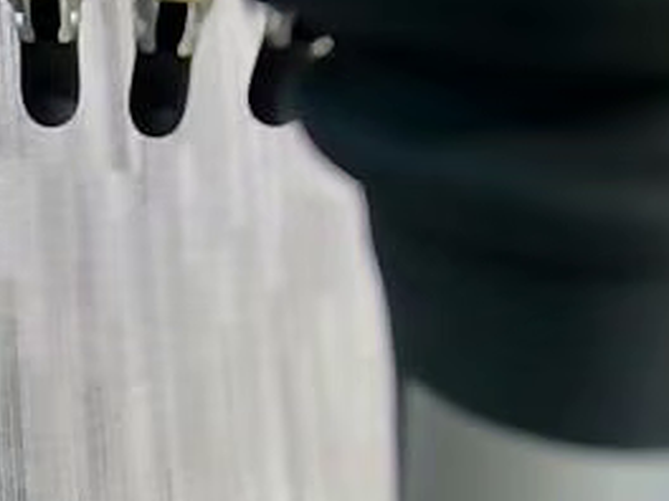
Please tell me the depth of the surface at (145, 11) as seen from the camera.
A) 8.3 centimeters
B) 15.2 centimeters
B

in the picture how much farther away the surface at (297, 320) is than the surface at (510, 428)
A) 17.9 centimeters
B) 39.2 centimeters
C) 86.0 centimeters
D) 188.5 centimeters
C

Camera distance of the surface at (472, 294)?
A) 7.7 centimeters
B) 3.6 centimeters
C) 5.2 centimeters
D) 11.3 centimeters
A

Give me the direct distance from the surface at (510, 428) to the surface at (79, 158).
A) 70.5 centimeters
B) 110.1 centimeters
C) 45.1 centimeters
A

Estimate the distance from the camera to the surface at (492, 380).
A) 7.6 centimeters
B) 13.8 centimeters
A

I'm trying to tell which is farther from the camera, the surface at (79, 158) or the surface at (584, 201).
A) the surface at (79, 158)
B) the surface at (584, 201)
A

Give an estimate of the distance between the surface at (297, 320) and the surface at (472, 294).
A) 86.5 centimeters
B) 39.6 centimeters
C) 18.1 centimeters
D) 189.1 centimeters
A

